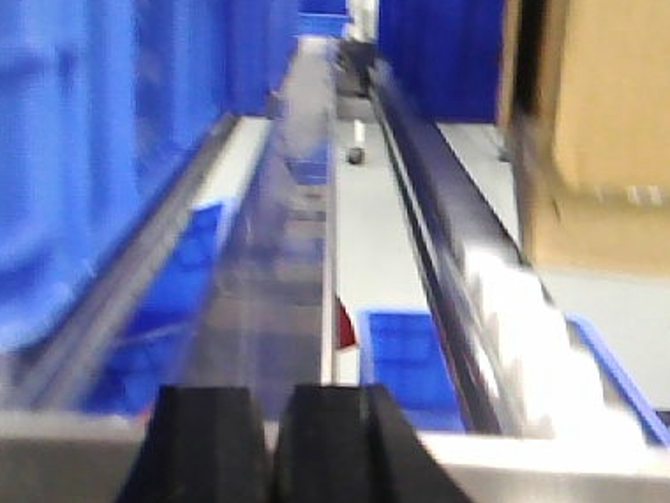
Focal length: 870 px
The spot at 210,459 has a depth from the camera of 10 cm.
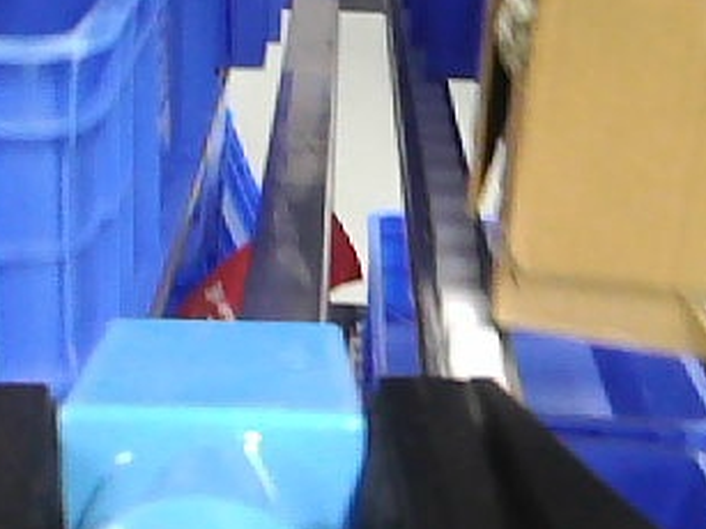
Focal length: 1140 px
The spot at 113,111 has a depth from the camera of 42 cm.
